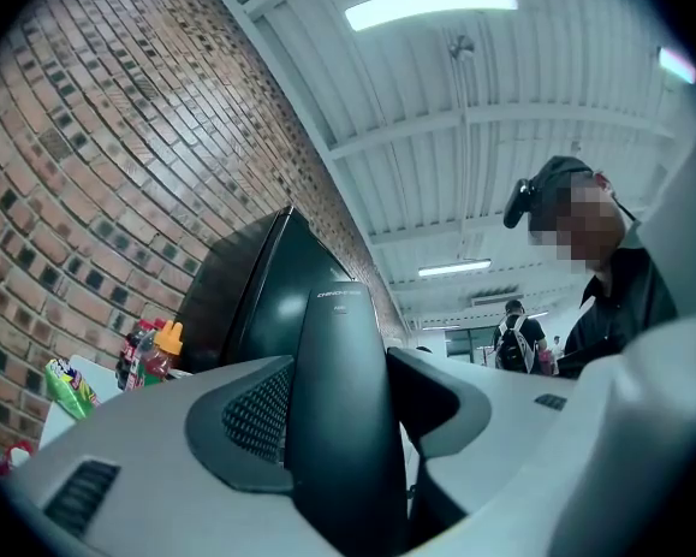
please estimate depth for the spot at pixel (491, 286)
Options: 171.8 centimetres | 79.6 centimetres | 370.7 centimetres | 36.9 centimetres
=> 370.7 centimetres
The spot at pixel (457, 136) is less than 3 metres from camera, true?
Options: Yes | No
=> Yes
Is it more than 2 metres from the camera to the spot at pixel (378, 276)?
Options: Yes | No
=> Yes
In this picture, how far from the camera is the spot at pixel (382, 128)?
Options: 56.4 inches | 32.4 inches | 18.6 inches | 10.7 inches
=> 56.4 inches
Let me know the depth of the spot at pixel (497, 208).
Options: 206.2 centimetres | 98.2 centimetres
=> 206.2 centimetres
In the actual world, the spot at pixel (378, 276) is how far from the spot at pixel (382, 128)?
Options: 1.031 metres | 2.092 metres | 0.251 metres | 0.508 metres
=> 2.092 metres
